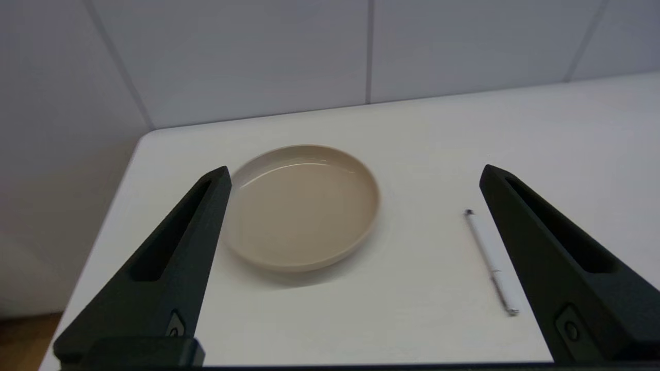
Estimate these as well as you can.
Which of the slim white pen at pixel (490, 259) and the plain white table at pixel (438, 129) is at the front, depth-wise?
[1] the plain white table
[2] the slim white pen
2
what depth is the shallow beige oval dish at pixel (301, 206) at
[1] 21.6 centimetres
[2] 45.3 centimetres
2
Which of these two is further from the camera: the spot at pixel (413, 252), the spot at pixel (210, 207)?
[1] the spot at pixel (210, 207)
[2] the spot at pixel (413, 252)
2
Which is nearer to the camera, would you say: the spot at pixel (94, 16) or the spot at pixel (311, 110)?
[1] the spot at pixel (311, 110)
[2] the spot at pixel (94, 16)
2
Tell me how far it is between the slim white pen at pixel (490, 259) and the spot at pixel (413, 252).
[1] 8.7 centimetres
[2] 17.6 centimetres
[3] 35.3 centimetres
1
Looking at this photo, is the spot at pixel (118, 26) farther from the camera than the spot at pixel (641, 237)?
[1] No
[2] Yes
2
